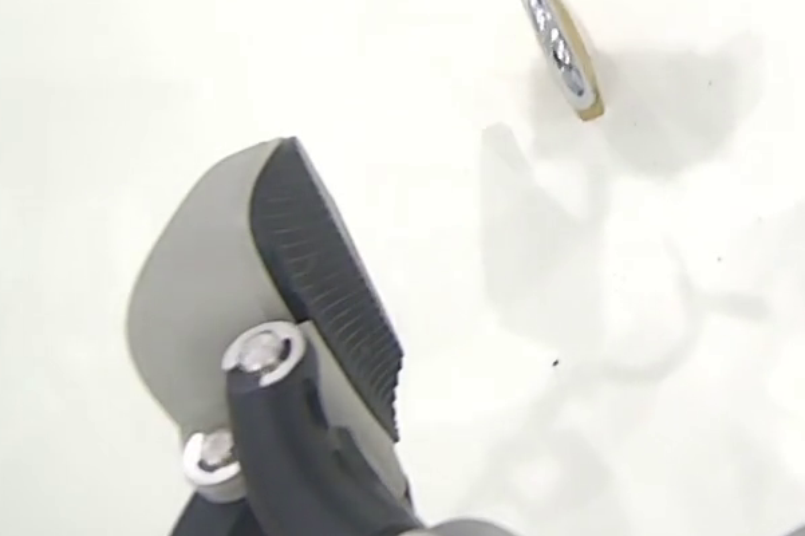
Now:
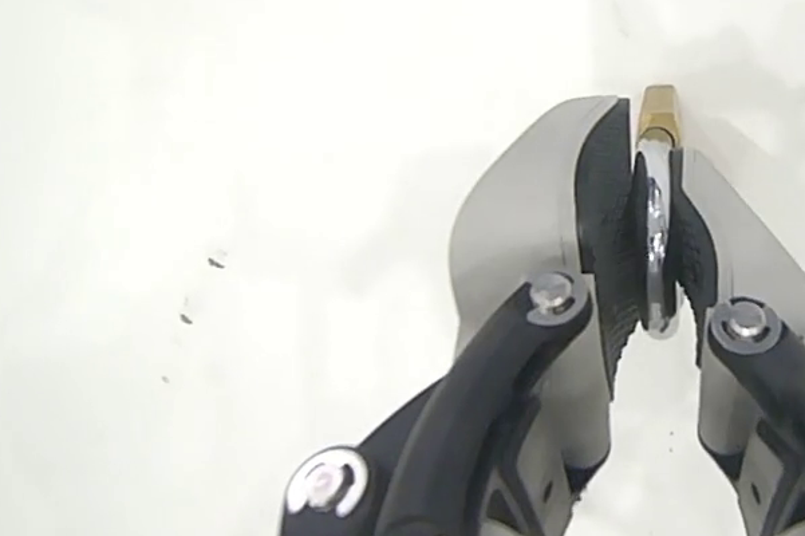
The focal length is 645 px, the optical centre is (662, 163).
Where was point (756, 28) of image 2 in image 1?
out of view
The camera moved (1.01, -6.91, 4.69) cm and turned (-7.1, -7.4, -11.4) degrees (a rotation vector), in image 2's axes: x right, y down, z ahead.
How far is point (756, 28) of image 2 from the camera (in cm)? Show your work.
In image 1: out of view, so can't triangulate
Depth ~ 15.6 cm
